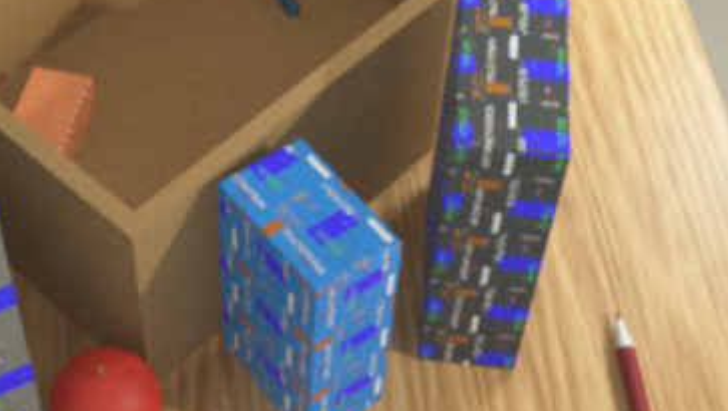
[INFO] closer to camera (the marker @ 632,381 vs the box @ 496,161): box
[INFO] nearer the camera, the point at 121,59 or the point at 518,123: point at 518,123
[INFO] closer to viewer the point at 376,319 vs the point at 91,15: point at 376,319
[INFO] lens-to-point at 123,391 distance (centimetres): 87
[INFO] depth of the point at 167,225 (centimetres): 83
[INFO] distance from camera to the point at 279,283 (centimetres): 83
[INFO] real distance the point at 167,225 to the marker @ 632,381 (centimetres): 33
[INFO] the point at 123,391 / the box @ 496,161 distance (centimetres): 27
